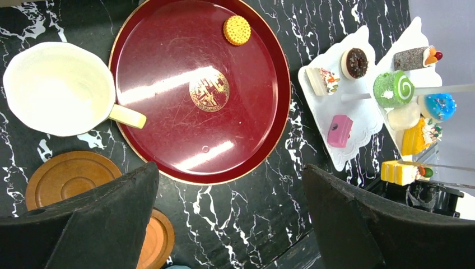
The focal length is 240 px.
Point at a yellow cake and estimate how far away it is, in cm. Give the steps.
Pixel: (236, 28)
Endpoints: (226, 20), (247, 40)
Size in pixels = √((247 − 226)² + (40 − 20)²) = 29 px
Actual size ≈ 4.7 cm
Depth = focal length × actual size / size in pixels = 240 × 4.7 / 29 = 38.9 cm
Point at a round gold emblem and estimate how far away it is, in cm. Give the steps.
Pixel: (210, 87)
Endpoints: (201, 77), (221, 108)
Size in pixels = √((221 − 201)² + (108 − 77)²) = 37 px
Actual size ≈ 6.1 cm
Depth = focal length × actual size / size in pixels = 240 × 6.1 / 37 = 39.6 cm
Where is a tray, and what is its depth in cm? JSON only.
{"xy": [327, 106], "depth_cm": 52.7}
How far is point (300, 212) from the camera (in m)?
0.515
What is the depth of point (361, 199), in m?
0.087
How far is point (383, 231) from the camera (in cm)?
6.9
